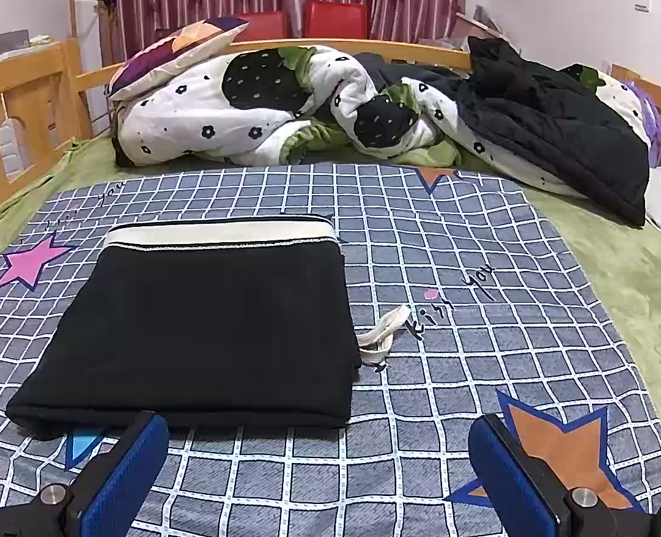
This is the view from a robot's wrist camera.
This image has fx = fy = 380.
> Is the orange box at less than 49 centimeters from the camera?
The camera can't see the orange box from here.
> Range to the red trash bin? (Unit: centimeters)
I don't see any red trash bin in this image.
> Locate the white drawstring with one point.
(385,333)
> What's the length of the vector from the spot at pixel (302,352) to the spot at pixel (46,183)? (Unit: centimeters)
Close to 92.7 centimeters.
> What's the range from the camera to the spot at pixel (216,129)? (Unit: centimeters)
Roughly 67.2 centimeters.
